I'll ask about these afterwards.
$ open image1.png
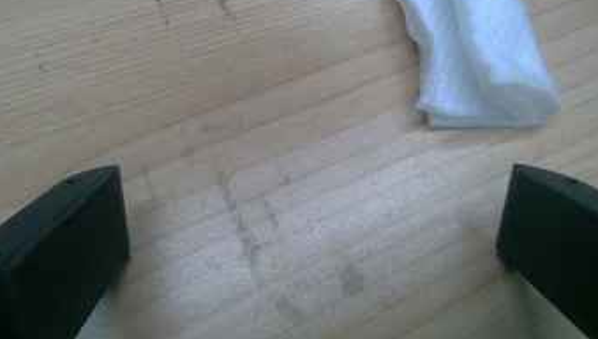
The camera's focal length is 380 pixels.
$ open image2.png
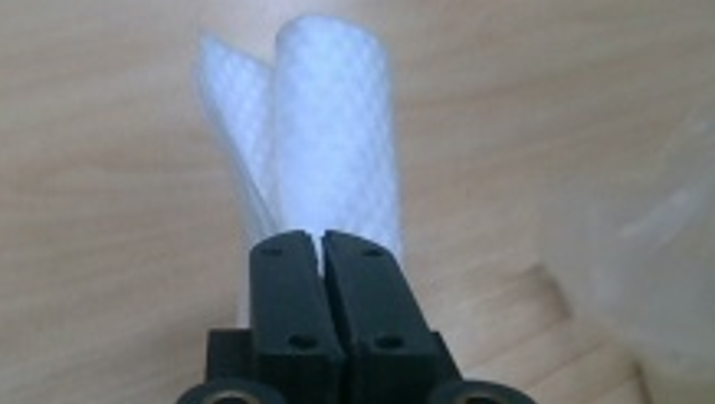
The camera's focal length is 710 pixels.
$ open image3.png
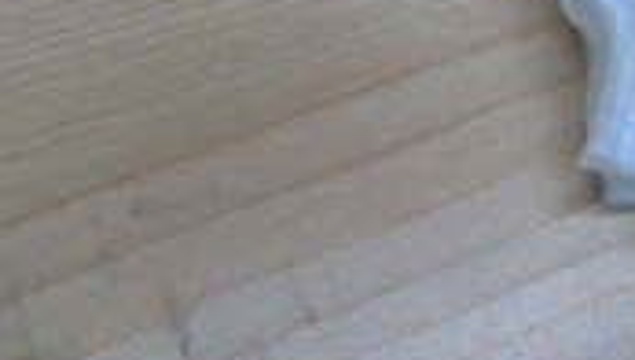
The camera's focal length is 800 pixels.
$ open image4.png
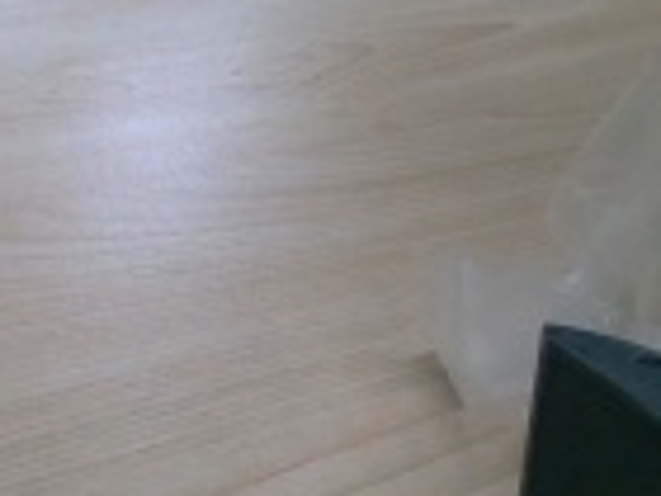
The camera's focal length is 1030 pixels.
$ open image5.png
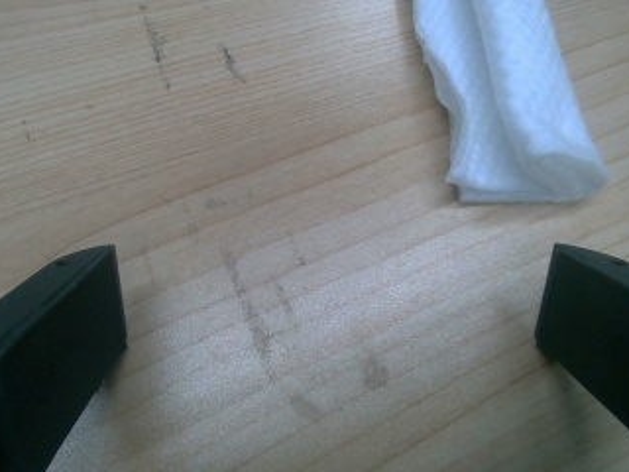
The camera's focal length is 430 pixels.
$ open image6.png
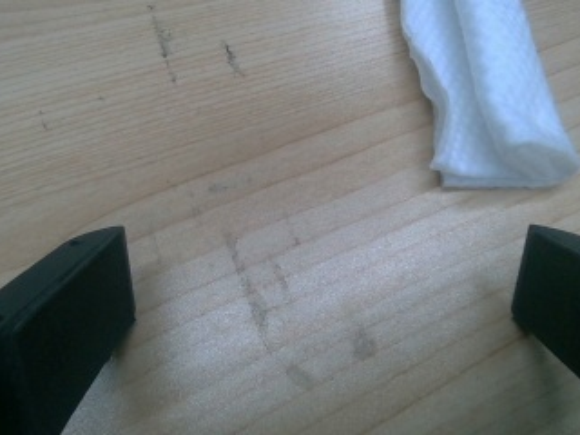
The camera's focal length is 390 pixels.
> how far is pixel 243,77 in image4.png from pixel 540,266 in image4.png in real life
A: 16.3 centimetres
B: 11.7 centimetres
B: 11.7 centimetres
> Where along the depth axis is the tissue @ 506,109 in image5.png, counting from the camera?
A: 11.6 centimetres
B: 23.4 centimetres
A: 11.6 centimetres
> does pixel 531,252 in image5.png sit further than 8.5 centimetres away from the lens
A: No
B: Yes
B: Yes
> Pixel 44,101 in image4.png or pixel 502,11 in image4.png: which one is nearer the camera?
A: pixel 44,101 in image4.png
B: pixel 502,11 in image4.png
A: pixel 44,101 in image4.png
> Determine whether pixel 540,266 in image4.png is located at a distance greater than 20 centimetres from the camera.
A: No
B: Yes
B: Yes
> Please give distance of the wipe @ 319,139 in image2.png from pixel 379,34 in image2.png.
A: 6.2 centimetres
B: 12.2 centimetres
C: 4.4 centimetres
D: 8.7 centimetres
B: 12.2 centimetres
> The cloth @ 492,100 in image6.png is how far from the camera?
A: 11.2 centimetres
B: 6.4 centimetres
A: 11.2 centimetres
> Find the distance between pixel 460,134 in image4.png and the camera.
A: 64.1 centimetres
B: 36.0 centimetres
B: 36.0 centimetres
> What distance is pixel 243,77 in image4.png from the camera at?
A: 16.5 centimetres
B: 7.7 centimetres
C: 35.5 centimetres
C: 35.5 centimetres
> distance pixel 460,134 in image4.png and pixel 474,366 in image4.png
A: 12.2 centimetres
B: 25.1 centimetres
A: 12.2 centimetres
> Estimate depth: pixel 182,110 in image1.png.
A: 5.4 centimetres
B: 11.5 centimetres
B: 11.5 centimetres
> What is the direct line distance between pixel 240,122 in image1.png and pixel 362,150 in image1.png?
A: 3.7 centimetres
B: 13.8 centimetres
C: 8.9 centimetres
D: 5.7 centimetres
A: 3.7 centimetres
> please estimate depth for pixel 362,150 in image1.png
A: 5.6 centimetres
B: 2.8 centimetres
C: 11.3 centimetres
C: 11.3 centimetres
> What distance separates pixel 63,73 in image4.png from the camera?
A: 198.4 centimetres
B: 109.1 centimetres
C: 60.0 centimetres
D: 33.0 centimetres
D: 33.0 centimetres
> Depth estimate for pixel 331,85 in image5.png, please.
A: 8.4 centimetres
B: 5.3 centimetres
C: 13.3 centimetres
C: 13.3 centimetres
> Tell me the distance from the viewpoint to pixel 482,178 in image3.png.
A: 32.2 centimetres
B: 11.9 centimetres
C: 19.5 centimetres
B: 11.9 centimetres
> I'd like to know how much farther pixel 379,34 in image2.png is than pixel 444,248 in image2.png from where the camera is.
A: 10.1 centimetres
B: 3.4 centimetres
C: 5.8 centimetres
C: 5.8 centimetres
